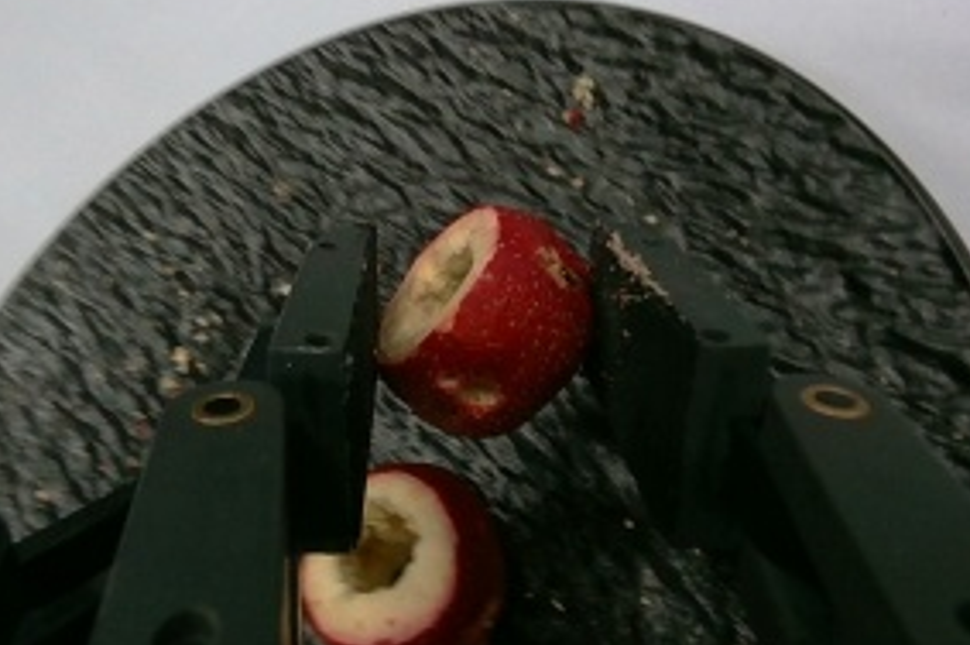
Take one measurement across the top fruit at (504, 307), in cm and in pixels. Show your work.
Actual size ≈ 2.9 cm
Opposite edges: (410, 402), (567, 244)
Apparent size = sqrt((567 - 410)^2 + (402 - 244)^2) = 223 px
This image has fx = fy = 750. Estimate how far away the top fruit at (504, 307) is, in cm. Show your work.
Distance = focal length * actual size / apparent size = 750 * 2.9 / 223 = 9.8 cm
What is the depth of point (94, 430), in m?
0.17
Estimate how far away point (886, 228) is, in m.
0.11
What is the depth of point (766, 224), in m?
0.12
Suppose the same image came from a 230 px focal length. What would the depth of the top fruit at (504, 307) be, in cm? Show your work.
Distance = focal length * actual size / apparent size = 230 * 2.9 / 223 = 3.0 cm
